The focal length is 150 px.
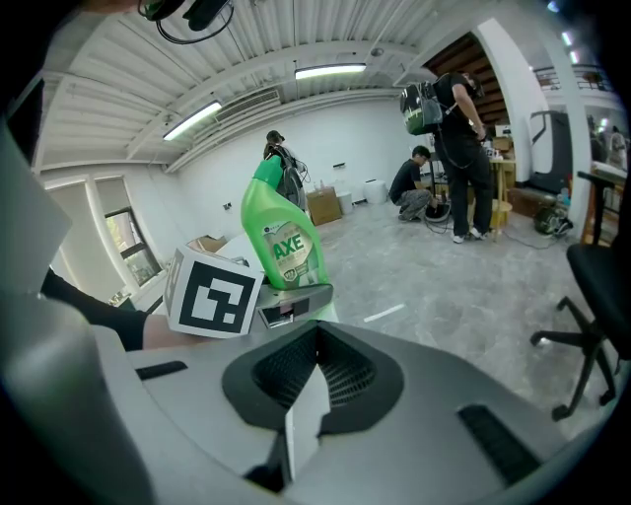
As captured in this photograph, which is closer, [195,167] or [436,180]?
[436,180]

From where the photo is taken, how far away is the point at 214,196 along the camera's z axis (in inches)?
123.06

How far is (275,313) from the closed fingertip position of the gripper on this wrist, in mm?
57

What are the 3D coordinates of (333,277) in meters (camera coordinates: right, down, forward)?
(0.139, 0.233, 1.262)

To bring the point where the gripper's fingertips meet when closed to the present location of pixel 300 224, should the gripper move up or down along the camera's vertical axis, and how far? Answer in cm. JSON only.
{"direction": "up", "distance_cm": 8.6}

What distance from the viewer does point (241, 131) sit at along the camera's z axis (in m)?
2.563

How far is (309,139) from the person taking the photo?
2851 millimetres

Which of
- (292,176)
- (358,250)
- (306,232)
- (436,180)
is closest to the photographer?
(306,232)

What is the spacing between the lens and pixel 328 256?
1618mm

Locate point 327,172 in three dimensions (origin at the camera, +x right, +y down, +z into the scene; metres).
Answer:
(0.234, -1.794, 3.174)

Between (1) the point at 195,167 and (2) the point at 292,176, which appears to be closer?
(2) the point at 292,176

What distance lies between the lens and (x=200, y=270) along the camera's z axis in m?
0.096

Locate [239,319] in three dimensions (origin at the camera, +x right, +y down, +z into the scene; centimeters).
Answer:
(-6.6, 5.8, 11.2)

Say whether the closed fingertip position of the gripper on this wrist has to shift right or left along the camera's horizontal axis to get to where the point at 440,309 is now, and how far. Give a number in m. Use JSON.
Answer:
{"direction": "right", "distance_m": 0.694}

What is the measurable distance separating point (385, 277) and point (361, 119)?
11.957 feet

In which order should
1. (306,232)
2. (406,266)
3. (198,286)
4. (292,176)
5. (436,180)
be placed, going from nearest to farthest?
(198,286) < (306,232) < (292,176) < (406,266) < (436,180)

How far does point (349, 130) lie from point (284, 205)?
150.73 inches

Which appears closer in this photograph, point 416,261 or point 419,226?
point 416,261

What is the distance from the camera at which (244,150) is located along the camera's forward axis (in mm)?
2794

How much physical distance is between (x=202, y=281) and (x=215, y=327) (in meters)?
0.040

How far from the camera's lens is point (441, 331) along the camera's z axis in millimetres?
560

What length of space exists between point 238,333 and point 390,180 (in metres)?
4.102

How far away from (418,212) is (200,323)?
7.102 feet

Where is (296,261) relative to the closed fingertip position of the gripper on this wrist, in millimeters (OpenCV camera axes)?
(-21, -38, 86)

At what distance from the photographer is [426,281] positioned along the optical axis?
34.49 inches

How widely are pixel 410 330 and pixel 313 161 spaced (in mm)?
3463

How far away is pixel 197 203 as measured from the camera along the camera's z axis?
313.1 centimetres
